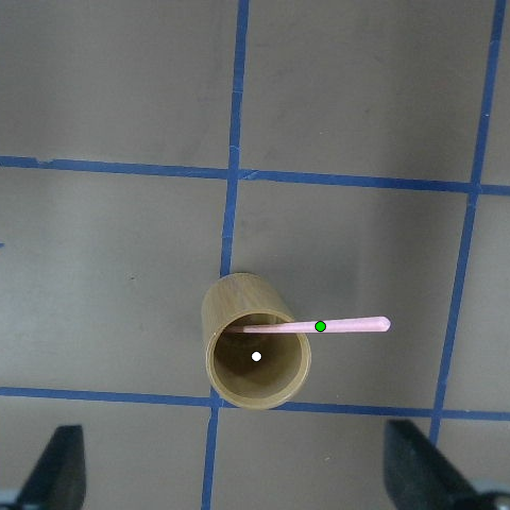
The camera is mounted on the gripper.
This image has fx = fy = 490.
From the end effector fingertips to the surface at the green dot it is 19.3 centimeters.
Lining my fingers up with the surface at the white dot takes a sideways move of 4.6 centimeters right.
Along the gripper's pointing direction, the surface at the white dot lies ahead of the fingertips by 30.3 centimeters.
